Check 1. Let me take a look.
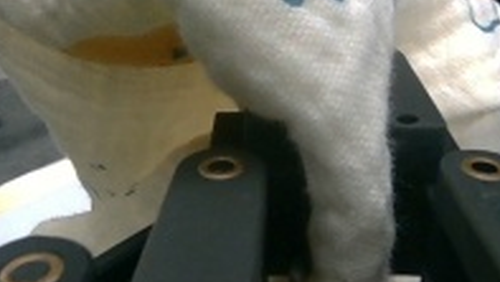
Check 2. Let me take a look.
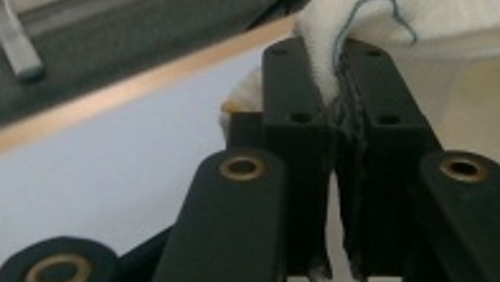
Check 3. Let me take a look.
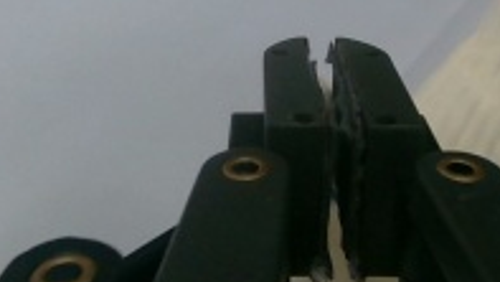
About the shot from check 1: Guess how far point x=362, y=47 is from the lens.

7.7 cm

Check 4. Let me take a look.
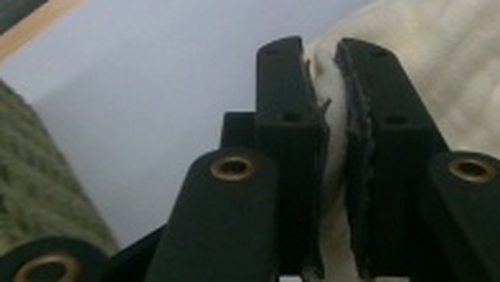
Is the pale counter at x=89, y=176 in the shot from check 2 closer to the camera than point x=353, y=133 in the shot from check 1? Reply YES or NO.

NO

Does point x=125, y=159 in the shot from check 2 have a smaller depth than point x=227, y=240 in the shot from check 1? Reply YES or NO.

NO

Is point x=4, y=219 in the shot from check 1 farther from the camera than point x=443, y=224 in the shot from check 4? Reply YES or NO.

YES

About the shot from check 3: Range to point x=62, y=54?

21.3 cm

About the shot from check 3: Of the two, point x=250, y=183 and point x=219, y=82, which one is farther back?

point x=219, y=82

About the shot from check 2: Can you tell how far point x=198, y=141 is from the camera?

36.1 cm

